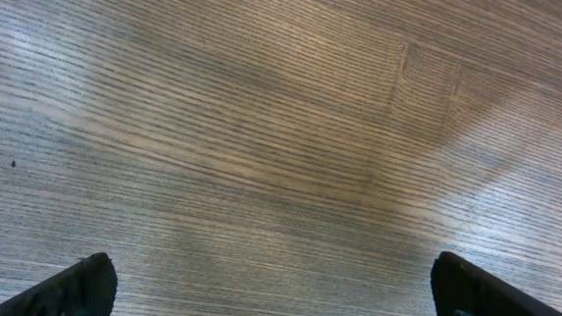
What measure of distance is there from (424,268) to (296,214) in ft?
0.276

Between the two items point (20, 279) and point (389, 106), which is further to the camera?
point (389, 106)

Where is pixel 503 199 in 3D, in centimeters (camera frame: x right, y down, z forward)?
(13.6, 2.6, 19.6)

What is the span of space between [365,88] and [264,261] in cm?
10.5

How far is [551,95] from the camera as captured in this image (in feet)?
0.663

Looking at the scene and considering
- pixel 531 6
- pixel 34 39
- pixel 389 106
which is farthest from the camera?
pixel 531 6

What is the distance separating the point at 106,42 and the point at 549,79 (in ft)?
0.838

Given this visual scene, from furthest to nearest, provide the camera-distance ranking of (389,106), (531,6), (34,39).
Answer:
1. (531,6)
2. (389,106)
3. (34,39)

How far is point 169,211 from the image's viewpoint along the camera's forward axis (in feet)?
0.492

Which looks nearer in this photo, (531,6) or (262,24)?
(262,24)

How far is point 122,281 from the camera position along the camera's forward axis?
14.6 centimetres

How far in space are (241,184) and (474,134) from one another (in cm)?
14.0

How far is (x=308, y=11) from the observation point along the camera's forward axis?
0.163 m

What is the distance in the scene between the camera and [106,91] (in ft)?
0.466

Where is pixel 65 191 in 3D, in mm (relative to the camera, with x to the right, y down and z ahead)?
(-96, 15, 139)

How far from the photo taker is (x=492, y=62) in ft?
0.626

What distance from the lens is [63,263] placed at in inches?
5.51

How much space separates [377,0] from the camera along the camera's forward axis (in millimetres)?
172

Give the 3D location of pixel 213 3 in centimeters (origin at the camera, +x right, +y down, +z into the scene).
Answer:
(-3.3, -7.4, 15.2)

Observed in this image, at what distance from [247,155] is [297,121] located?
0.031 metres

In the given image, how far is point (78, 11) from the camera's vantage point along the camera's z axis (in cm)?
13.8

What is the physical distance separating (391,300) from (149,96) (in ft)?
0.551
